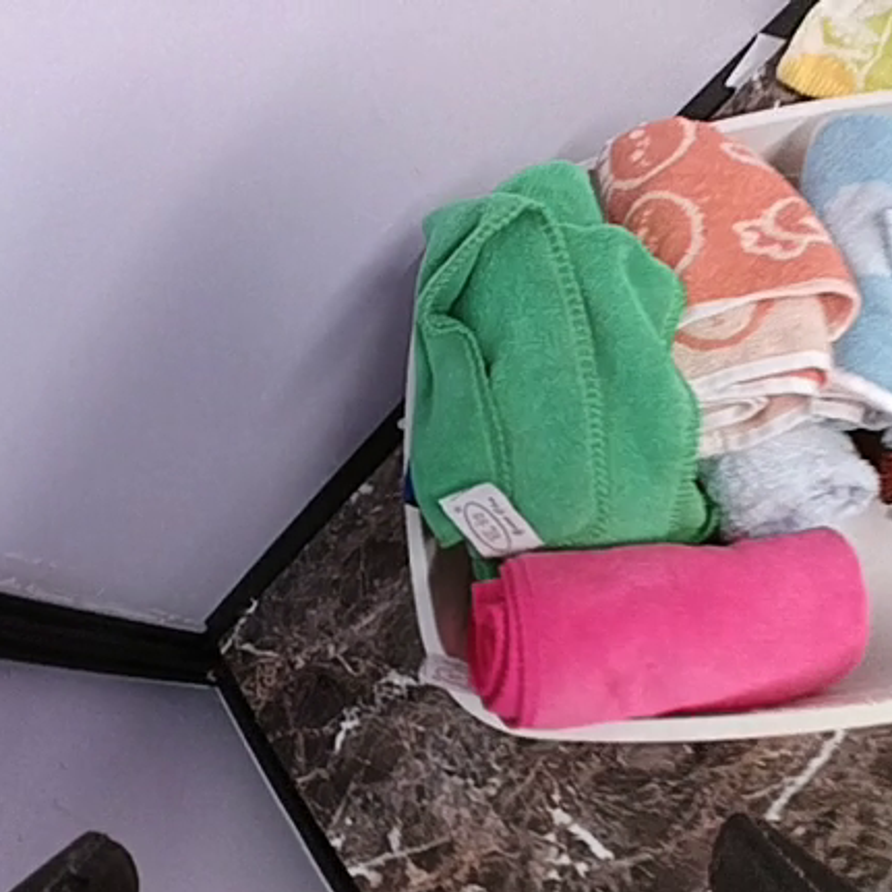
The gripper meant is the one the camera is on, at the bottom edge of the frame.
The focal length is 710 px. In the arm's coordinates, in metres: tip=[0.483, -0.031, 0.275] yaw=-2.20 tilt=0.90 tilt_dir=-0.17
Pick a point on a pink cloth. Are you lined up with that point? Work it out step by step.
Pink cloth: at (636, 630)
Going straight down, the gripper lands at: (691, 774)
Offset right in the picture ≈ 0.000 m
Offset up in the picture ≈ 0.057 m
Picture right, in the arm's axes = (cos(yaw), sin(yaw)) = (cos(-2.20), sin(-2.20)) = (-0.589, -0.808)
Picture up, in the arm's axes = (-sin(yaw), cos(yaw)) = (0.808, -0.589)
Move = offset right × picture right + offset up × picture up = 0.000 × (-0.589, -0.808) + 0.057 × (0.808, -0.589) = (0.046, -0.034) m
New position = tip + move = (0.483, -0.031) + (0.046, -0.034) = (0.529, -0.065) m
Length of the move = √(0.046² + (-0.034)²) = 0.057 m
Lined up (within 0.02 m)? 0.057 ≥ 0.02, so no
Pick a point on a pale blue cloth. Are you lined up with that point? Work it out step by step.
Pale blue cloth: at (870, 164)
Going straight down, the gripper lands at: (691, 774)
Offset right in the picture ≈ 0.134 m
Offset up in the picture ≈ 0.227 m
Picture right, in the arm's axes = (cos(yaw), sin(yaw)) = (cos(-2.20), sin(-2.20)) = (-0.589, -0.808)
Picture up, in the arm's axes = (-sin(yaw), cos(yaw)) = (0.808, -0.589)
Move = offset right × picture right + offset up × picture up = 0.134 × (-0.589, -0.808) + 0.227 × (0.808, -0.589) = (0.104, -0.242) m
New position = tip + move = (0.483, -0.031) + (0.104, -0.242) = (0.587, -0.273) m
Length of the move = √(0.104² + (-0.242)²) = 0.263 m
Lined up (within 0.02 m)? 0.263 ≥ 0.02, so no
